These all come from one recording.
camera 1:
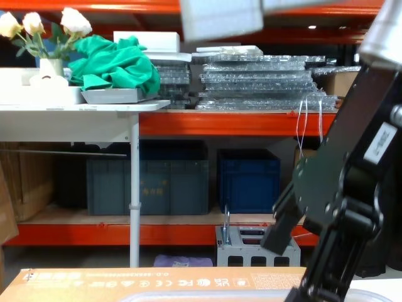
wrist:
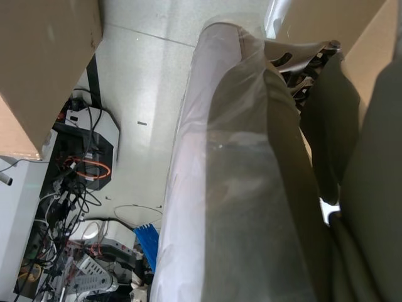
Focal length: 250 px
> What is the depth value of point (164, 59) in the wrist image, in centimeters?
Estimated at 75.5 centimeters.
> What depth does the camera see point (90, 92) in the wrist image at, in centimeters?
Looks like 91.6 centimeters.
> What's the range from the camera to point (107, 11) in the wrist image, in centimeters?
Close to 64.4 centimeters.
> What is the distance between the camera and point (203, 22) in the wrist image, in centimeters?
Approximately 64.9 centimeters.
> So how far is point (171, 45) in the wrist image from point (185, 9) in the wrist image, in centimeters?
I'd say 11.2 centimeters.
